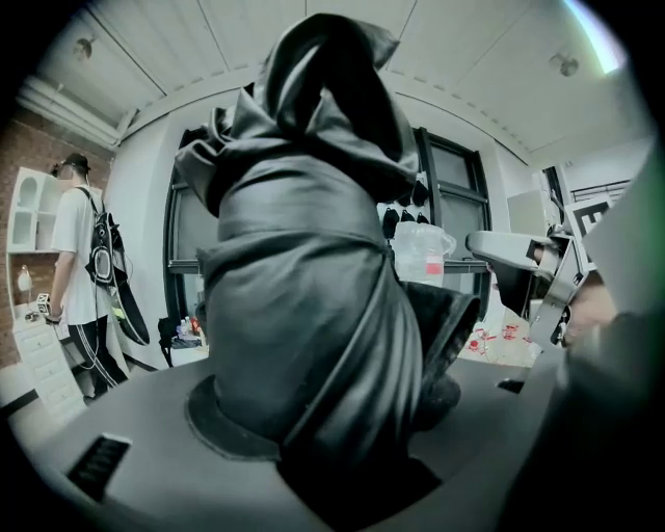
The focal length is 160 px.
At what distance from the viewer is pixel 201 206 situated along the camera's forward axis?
114.1 cm

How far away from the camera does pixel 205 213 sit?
3.776 ft

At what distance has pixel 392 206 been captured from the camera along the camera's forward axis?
1.31 metres

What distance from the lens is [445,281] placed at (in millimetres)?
1558

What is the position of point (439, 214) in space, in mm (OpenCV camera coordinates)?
(1002, -483, 1239)

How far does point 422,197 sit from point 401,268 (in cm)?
94.9

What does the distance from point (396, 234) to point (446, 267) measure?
88.1cm

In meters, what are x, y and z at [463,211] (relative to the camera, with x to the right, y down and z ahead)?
(1.425, -0.592, 1.323)

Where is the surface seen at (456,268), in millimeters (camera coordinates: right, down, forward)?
(1262, 19, 1319)

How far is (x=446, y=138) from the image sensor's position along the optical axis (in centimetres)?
123.4

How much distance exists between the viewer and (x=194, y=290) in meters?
1.39

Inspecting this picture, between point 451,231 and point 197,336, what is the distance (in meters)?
2.62

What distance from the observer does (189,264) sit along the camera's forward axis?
3.700 feet

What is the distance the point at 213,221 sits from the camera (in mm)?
1163

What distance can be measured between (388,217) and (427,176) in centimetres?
65.6

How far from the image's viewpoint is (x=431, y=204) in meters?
1.26
